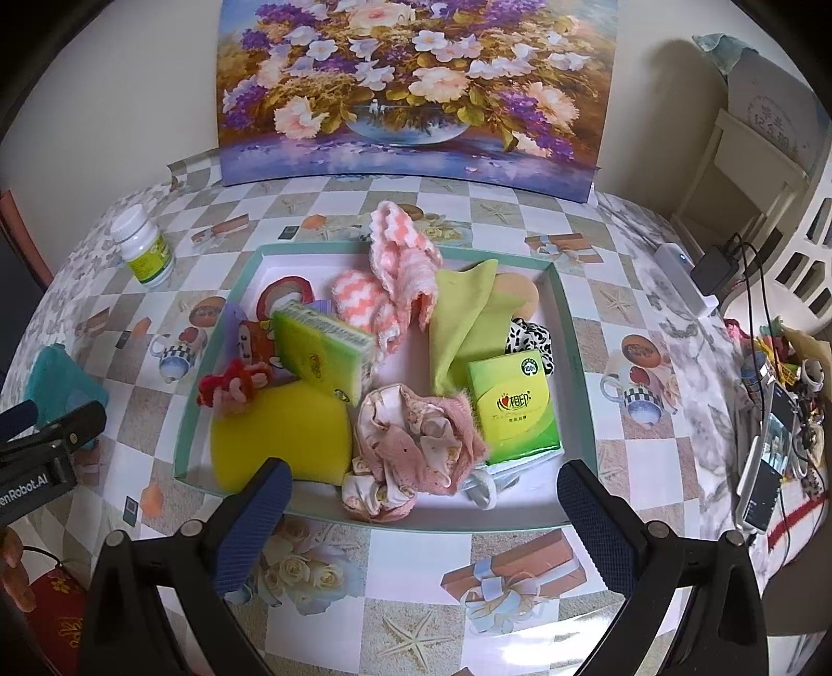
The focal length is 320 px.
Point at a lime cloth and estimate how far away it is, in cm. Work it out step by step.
Position in the image: (472, 315)
Endpoints: (429, 327), (509, 327)
Span in pixels = 509 - 429 = 80 px
Physical span ≈ 5.5 cm
Depth = focal length * physical span / span in pixels = 320 * 5.5 / 80 = 22.0 cm
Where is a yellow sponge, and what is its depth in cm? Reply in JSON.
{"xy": [296, 423], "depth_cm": 18.4}
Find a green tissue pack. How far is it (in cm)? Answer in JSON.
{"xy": [325, 350], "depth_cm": 16.9}
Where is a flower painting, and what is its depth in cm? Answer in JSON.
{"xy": [481, 106], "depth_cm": 31.5}
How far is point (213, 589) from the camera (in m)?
0.042
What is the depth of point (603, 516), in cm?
7.2
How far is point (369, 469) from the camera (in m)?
0.181
